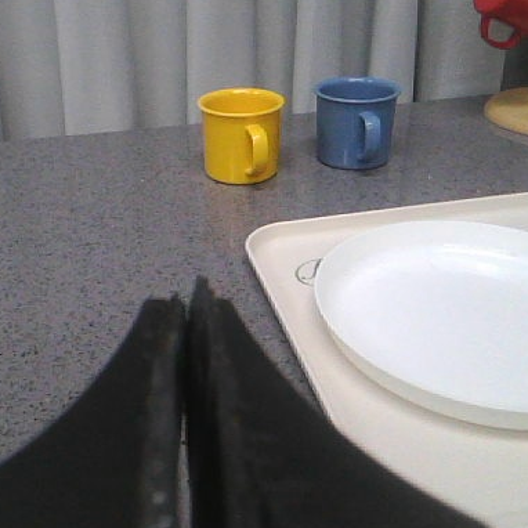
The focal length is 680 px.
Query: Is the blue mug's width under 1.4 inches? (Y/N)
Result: N
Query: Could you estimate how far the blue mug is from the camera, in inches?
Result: Close to 23.0 inches.
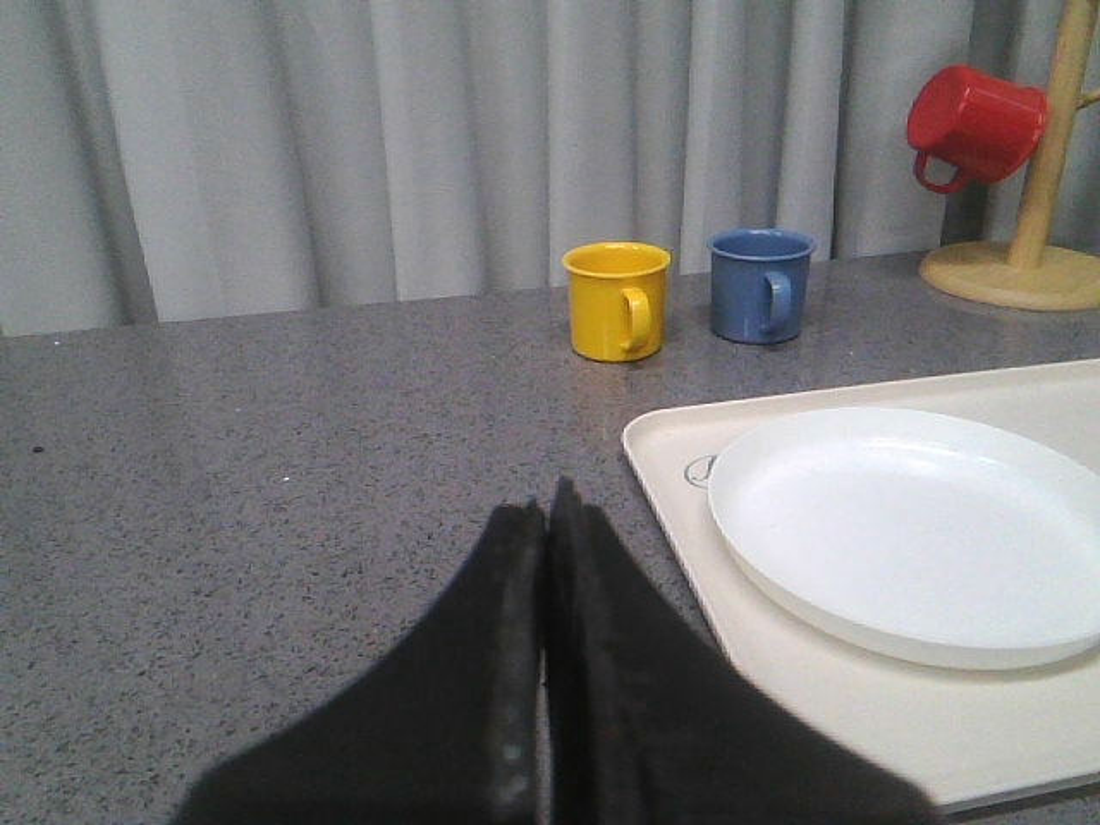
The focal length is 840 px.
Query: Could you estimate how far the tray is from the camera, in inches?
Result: Close to 11.4 inches.
